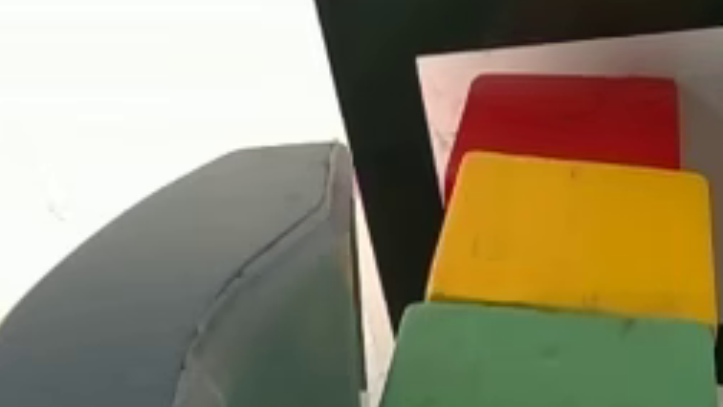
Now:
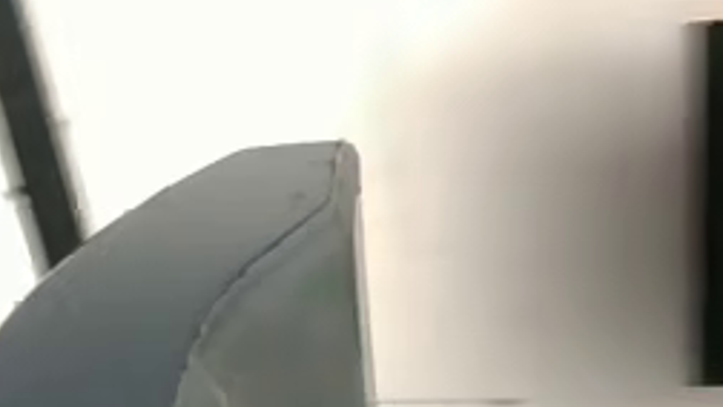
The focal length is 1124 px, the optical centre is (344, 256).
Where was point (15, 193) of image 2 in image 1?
out of view
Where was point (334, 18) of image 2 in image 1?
out of view
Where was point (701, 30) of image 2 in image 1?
out of view
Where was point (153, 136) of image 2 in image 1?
out of view
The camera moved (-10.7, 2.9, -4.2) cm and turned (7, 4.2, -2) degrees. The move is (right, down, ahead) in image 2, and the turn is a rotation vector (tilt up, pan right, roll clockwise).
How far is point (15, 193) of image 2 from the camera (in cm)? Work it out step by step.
Same point in image 1: out of view, so can't triangulate
Depth ≈ 32.7 cm
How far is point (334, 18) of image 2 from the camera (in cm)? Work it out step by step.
Same point in image 1: out of view, so can't triangulate
Depth ≈ 28.6 cm
